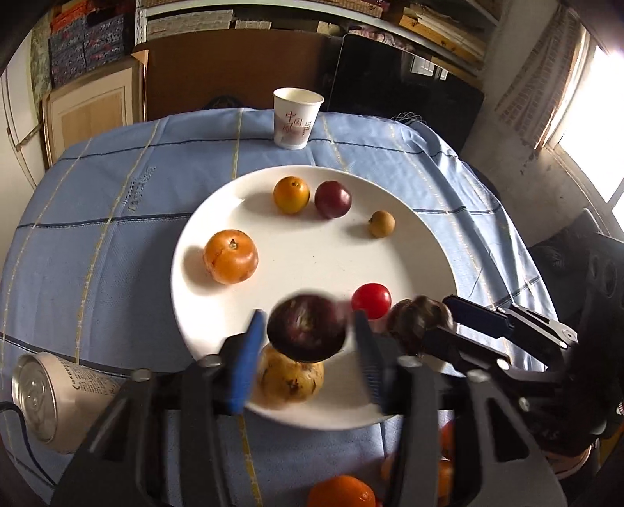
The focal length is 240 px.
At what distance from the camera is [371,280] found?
0.749 feet

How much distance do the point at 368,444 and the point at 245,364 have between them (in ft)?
0.477

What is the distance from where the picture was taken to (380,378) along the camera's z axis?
0.237 feet

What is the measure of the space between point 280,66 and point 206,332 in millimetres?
1111

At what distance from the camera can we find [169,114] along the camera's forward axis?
829 millimetres

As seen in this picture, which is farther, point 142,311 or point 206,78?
point 206,78

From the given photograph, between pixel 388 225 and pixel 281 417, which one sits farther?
pixel 388 225

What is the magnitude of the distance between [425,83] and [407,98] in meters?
0.143

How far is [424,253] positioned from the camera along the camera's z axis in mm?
239

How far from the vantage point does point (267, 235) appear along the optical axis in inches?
9.11

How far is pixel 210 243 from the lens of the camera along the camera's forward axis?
16.9cm

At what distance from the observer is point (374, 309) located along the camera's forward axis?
0.590 ft

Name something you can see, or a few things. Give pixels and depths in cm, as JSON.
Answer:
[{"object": "yellow pear-like fruit", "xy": [293, 376], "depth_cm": 12.4}, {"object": "dark plum", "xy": [307, 328], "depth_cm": 11.0}]

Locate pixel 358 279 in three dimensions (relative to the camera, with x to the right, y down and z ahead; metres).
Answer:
(0.048, 0.021, 0.225)

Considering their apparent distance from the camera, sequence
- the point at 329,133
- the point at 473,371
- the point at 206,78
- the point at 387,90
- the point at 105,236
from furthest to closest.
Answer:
1. the point at 387,90
2. the point at 206,78
3. the point at 329,133
4. the point at 105,236
5. the point at 473,371

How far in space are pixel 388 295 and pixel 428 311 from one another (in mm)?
42

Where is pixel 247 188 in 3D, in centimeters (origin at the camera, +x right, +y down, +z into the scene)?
(-6.3, -7.0, 23.2)

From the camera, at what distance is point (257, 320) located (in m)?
0.111
